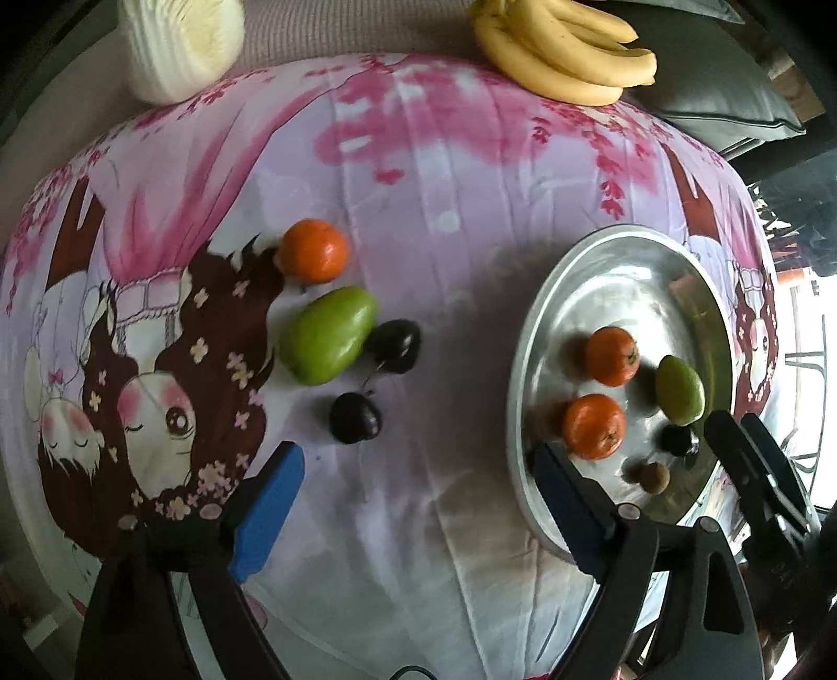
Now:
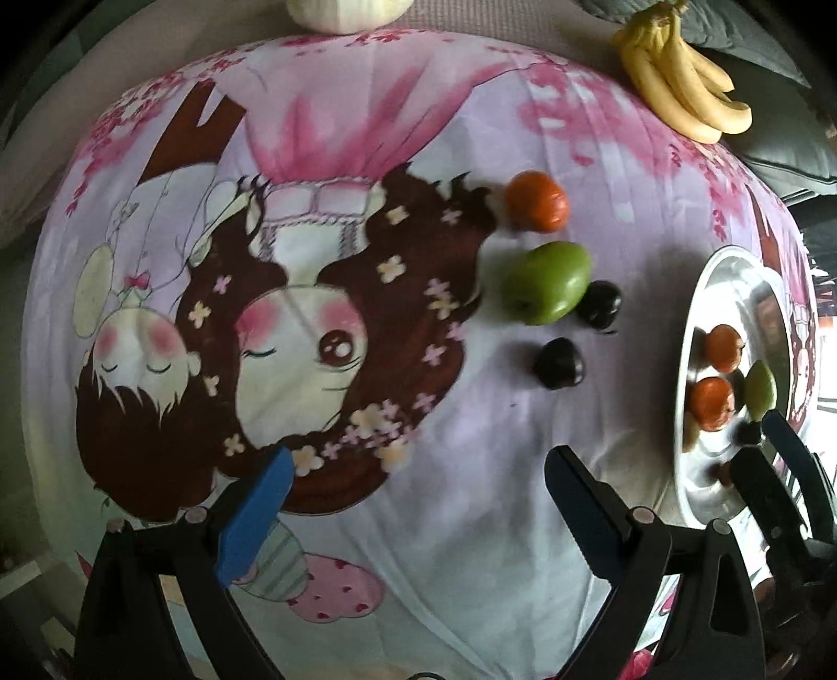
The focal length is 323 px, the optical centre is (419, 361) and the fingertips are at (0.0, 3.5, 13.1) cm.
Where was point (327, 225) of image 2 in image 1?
[155, 318]
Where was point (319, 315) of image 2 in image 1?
[161, 396]
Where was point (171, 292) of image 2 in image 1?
[76, 385]
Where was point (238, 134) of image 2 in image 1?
[99, 238]
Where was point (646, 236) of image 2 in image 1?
[480, 243]
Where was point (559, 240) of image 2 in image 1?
[339, 288]
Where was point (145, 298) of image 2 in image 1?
[62, 391]
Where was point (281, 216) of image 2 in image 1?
[126, 316]
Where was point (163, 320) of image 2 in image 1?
[76, 407]
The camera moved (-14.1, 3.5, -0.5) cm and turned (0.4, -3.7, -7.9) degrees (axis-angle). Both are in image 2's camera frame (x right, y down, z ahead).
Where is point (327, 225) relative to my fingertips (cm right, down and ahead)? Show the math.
Match in image 1: (155, 318)
Lens distortion: too large to triangulate
Depth by eye ≈ 16.0 cm
Right of the camera ≈ -5.0 cm
Down from the camera ≈ -7.4 cm
From the fingertips = (right, down, depth) - fingertips = (-5.0, -7.4, 16.0) - (0.0, 3.5, 13.1) = (-5.0, -10.9, 2.9) cm
If I closed now, would that point be between the fingertips? no
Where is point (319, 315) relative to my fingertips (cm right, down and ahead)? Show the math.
Match in image 1: (161, 396)
Lens distortion: too large to triangulate
Depth by eye ≈ 15.9 cm
Right of the camera ≈ -5.1 cm
Down from the camera ≈ -2.3 cm
From the fingertips = (right, down, depth) - fingertips = (-5.1, -2.3, 15.9) - (0.0, 3.5, 13.1) = (-5.1, -5.8, 2.8) cm
If I closed now, would that point be between the fingertips? no
